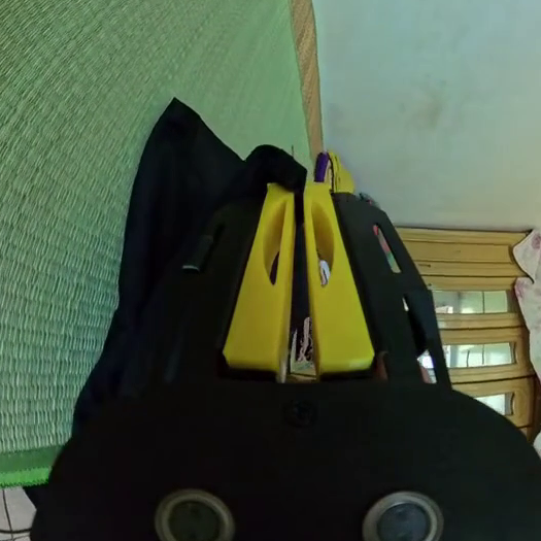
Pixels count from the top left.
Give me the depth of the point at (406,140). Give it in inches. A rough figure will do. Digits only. 54
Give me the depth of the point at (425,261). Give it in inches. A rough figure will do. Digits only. 87
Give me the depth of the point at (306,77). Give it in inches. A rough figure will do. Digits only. 34
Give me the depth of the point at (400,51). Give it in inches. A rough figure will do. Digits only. 34
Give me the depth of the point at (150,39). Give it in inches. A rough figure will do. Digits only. 8
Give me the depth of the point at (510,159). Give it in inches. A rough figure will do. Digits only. 50
